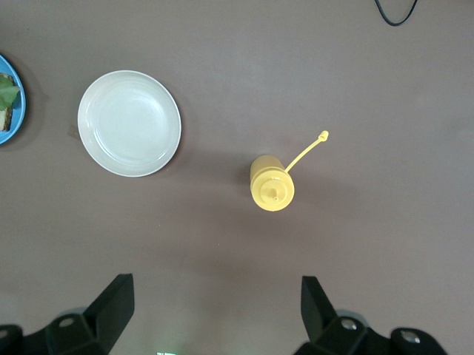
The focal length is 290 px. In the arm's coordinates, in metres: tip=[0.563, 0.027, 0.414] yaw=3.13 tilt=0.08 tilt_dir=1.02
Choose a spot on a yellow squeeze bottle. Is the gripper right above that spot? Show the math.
Yellow squeeze bottle: pixel (272, 186)
Spot straight below the gripper: (239, 169)
Error right in the image ≈ 0.051 m
Error up in the image ≈ 0.002 m
Image right, in the arm's axes = (cos(yaw), sin(yaw)) = (cos(3.13), sin(3.13)) = (-1.000, 0.012)
Image up, in the arm's axes = (-sin(yaw), cos(yaw)) = (-0.012, -1.000)
Move = error right · image right + error up · image up = 0.051 · (-1.000, 0.012) + 0.002 · (-0.012, -1.000) = (-0.051, -0.001) m
Target = tip + move = (0.563, 0.027) + (-0.051, -0.001) = (0.512, 0.026) m
Distance to move = √((-0.051)² + (-0.001)²) = 0.051 m
Lined up (within 0.02 m)? 0.051 ≥ 0.02, so no
